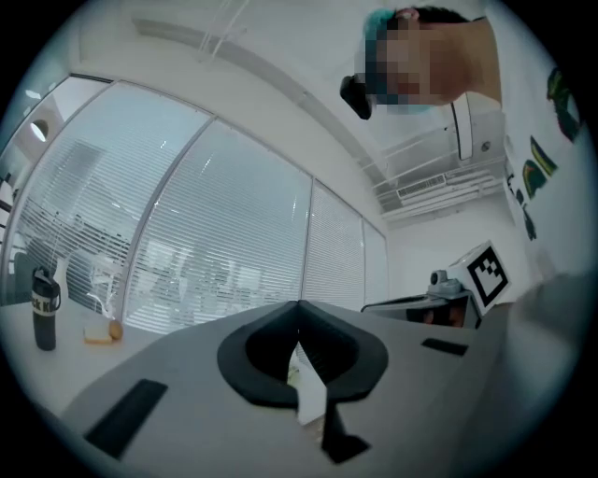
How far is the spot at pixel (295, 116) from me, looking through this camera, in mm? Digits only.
1564

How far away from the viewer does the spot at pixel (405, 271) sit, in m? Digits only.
2.351

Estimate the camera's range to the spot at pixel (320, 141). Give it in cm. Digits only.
177.5

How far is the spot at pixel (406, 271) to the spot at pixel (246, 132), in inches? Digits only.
129.2

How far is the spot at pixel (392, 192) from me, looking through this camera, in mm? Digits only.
2669

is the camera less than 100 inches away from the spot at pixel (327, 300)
Yes

